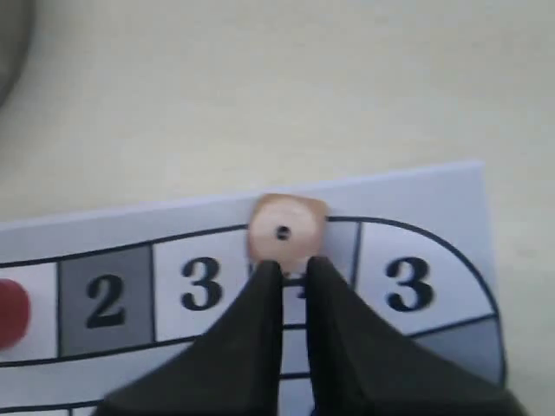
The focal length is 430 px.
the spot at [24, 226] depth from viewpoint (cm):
21
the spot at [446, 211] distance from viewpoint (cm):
18
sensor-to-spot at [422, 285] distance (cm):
18
